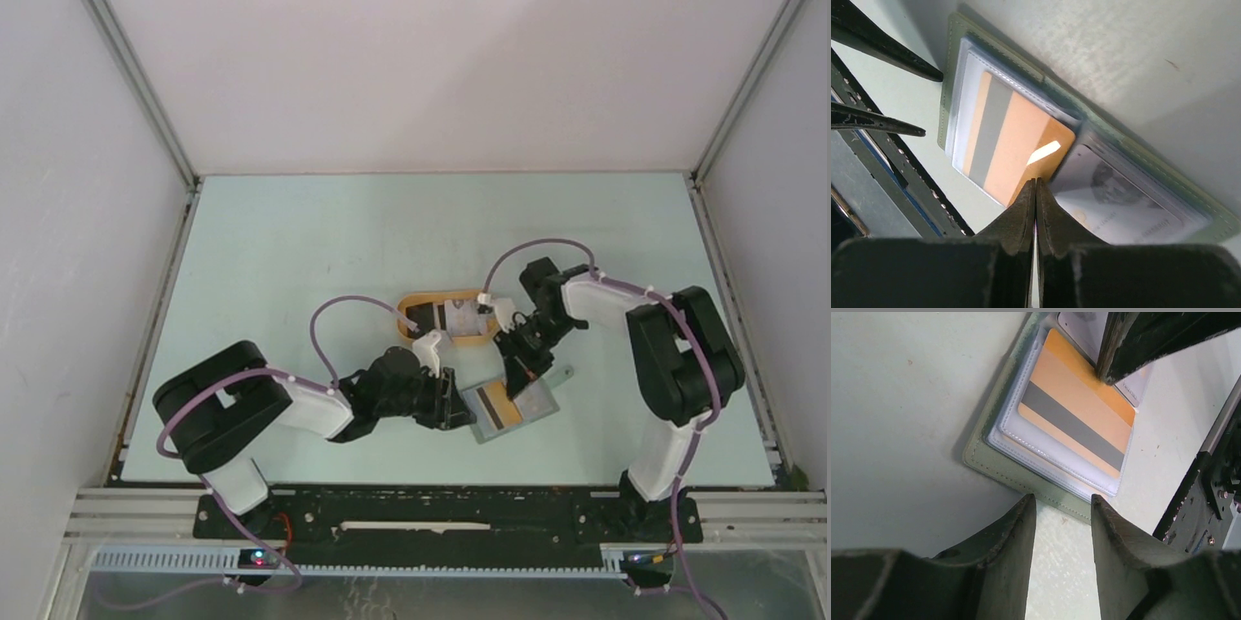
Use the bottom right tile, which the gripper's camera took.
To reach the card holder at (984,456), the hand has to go left.
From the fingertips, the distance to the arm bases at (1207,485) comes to 21 centimeters.
